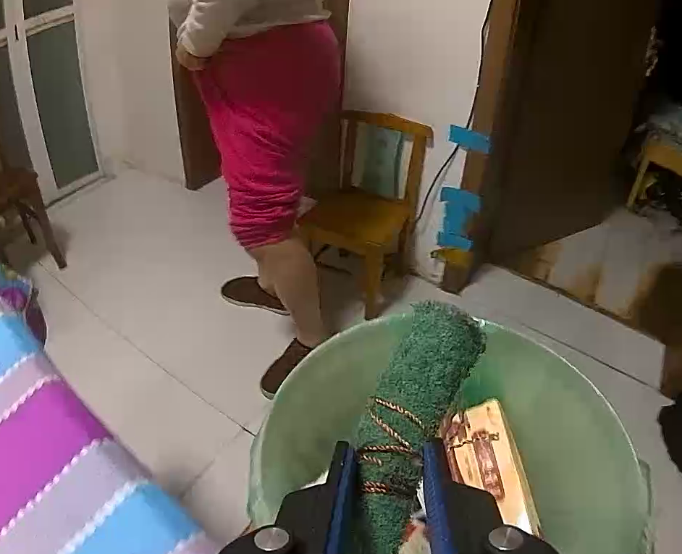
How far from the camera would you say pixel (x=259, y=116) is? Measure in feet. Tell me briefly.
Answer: Close to 2.5 ft.
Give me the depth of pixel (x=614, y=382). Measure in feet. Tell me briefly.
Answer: Estimated at 3.7 ft.
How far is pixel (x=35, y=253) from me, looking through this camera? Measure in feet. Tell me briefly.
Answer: Estimated at 5.2 ft.
